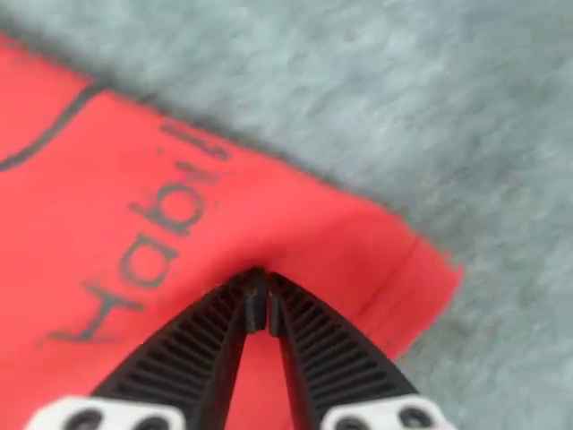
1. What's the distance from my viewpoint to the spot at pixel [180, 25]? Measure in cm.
10.6 centimetres
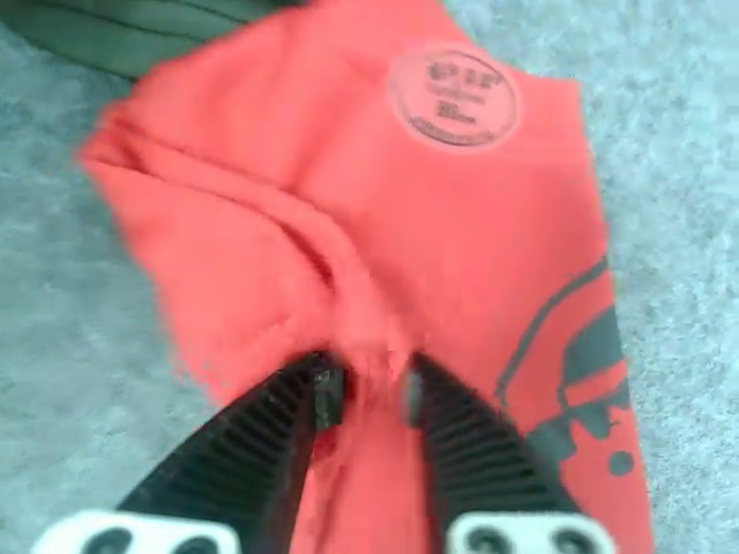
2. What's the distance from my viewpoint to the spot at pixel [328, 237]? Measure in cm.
14.1 centimetres
